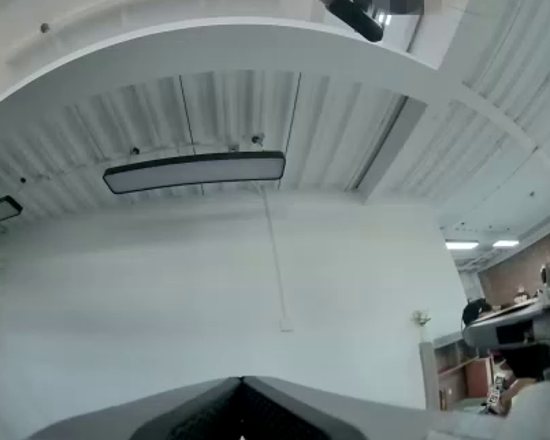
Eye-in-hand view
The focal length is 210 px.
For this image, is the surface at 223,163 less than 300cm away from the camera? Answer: Yes
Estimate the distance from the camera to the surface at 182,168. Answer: 118cm
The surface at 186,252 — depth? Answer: 150cm
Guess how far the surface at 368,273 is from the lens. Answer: 165cm
